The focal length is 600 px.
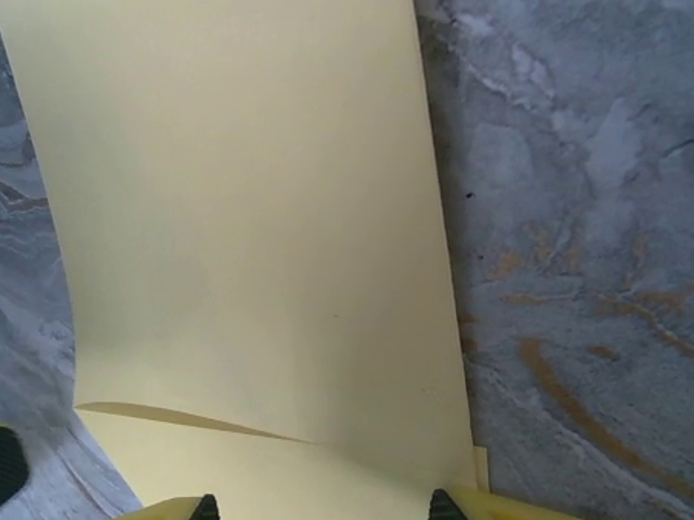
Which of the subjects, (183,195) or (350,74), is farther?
(183,195)

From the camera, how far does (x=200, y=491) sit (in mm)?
129

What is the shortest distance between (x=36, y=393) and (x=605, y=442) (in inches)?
5.80

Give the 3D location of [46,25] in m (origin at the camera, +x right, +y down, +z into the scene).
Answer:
(-0.067, -0.052, 0.132)

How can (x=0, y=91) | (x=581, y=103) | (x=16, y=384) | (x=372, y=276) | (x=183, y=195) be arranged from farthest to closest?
(x=16, y=384)
(x=0, y=91)
(x=183, y=195)
(x=372, y=276)
(x=581, y=103)

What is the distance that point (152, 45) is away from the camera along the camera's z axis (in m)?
0.115

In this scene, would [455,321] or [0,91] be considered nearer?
[455,321]

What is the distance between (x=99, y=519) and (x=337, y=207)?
0.116m

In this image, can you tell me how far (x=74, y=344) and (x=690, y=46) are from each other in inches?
5.47

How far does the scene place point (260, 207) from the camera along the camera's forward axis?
10.6cm

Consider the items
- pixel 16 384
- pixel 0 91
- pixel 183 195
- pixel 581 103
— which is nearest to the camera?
pixel 581 103

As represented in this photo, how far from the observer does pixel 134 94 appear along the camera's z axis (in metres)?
0.120

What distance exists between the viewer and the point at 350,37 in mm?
91

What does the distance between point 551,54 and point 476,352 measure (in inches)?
1.59

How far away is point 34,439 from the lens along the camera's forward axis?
6.56 inches

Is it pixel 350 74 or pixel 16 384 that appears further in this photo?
pixel 16 384

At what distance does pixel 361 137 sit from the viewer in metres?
0.093

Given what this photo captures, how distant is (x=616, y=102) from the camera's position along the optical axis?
7.2 centimetres

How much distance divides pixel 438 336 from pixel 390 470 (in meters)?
0.026

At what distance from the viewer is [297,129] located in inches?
3.91

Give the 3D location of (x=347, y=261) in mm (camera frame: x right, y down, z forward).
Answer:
(0, 0, 98)

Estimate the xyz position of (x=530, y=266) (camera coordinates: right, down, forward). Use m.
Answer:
(0.024, 0.001, 0.080)

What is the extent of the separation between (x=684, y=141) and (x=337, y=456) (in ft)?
0.237
